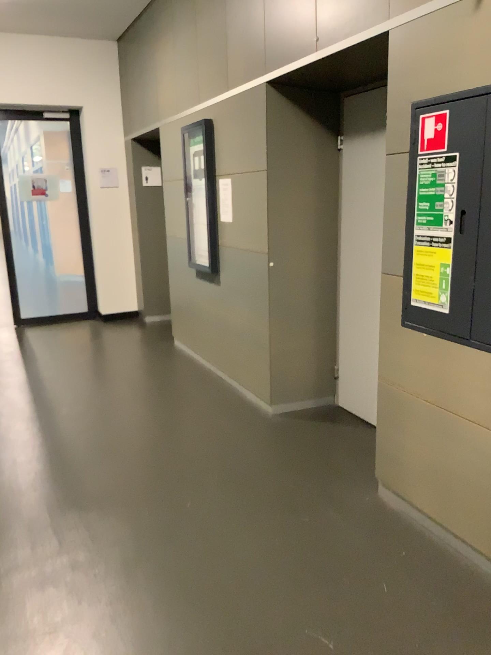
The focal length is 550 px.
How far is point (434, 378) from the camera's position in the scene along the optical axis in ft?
7.29

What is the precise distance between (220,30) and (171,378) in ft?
8.54

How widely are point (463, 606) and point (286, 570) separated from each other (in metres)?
0.65

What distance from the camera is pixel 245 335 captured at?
3.86 meters

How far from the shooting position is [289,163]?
11.0 feet

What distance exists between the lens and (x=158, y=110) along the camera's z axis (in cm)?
496

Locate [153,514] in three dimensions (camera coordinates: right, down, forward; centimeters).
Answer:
(-42, 90, 255)

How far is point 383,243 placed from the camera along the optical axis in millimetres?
2438

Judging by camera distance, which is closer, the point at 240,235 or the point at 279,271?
the point at 279,271

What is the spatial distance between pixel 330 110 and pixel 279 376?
1.72 m

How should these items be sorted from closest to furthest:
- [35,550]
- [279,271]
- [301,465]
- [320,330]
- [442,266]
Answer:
1. [442,266]
2. [35,550]
3. [301,465]
4. [279,271]
5. [320,330]

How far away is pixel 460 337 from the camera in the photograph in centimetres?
207

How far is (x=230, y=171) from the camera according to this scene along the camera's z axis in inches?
149

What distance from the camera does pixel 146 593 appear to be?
2.04 metres

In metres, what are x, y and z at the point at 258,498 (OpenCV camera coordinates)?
(0.07, 0.87, 2.67)

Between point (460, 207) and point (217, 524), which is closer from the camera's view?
point (460, 207)

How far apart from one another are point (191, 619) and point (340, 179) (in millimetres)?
2613

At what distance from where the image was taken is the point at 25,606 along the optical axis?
6.56 feet

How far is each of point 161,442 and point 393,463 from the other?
1439mm

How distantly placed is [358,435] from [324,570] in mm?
1292

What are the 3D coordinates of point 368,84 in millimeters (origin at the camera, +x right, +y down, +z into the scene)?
(691, -1315, 3053)

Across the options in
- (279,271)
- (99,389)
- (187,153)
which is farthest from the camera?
(187,153)

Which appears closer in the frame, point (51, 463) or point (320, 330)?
point (51, 463)
